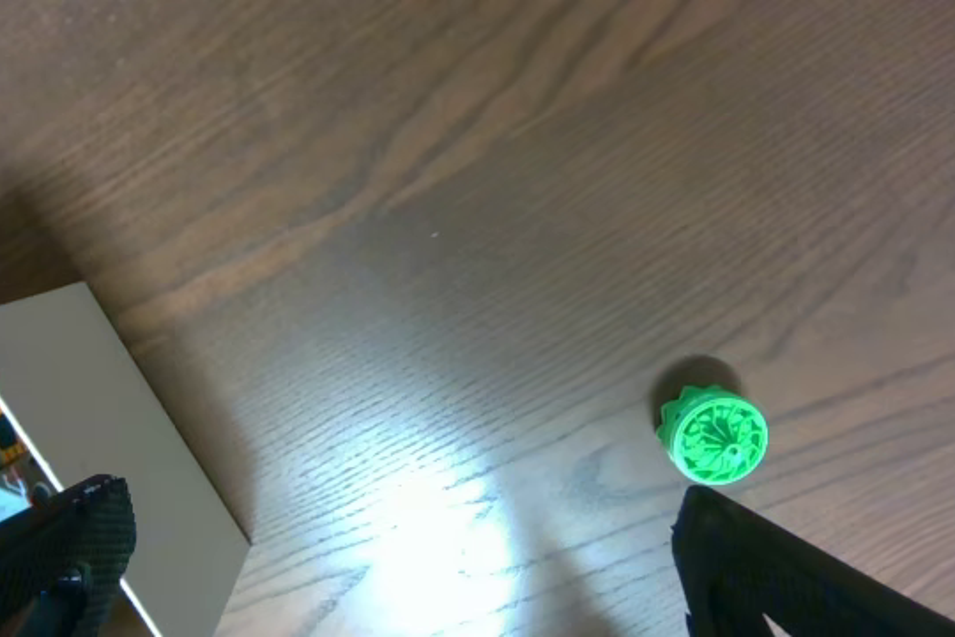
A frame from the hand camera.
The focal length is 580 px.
1. Could you tell me whether the green toy seen at column 713, row 425 would fit into a gap 2 centimetres wide? Answer yes or no.
No
